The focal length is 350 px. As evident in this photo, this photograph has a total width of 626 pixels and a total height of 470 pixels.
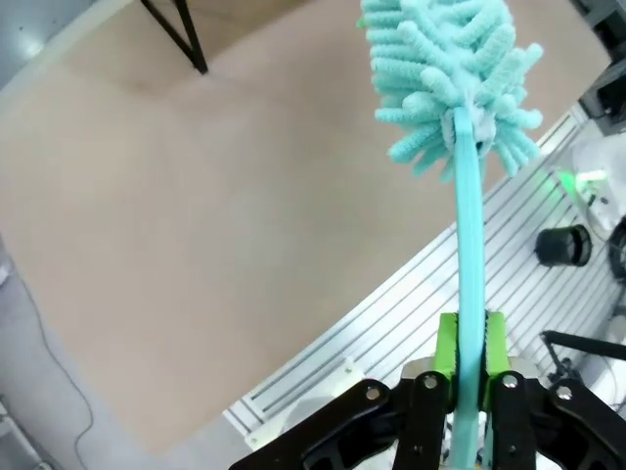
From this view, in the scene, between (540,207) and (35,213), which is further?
(540,207)

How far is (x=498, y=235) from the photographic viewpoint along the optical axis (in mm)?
621

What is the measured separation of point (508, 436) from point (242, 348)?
1.338 feet

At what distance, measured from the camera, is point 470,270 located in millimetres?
121

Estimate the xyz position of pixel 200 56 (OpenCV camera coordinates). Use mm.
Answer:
(-164, -268, 413)

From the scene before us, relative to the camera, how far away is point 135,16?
1.426 feet

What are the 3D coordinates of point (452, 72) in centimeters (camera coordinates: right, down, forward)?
(5.6, -7.7, 13.0)

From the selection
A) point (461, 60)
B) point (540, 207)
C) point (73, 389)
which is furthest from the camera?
point (73, 389)

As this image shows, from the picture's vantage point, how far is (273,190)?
0.461 m

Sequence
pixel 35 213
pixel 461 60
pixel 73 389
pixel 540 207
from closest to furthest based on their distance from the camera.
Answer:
pixel 461 60 → pixel 35 213 → pixel 540 207 → pixel 73 389

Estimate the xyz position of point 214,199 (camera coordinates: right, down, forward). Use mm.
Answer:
(-140, -71, 449)

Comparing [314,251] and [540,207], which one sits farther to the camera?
[540,207]

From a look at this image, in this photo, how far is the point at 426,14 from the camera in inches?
5.19

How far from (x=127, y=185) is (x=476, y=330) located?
0.466 metres

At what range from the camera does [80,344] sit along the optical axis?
411 millimetres

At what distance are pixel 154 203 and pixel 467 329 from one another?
43.2 centimetres

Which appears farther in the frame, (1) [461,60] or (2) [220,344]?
(2) [220,344]

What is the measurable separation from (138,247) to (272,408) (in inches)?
11.67

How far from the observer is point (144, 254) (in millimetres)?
432

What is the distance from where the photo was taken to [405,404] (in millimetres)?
99

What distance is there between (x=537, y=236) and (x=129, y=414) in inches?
31.75

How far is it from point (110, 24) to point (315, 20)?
348mm

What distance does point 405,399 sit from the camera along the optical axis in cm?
10.1
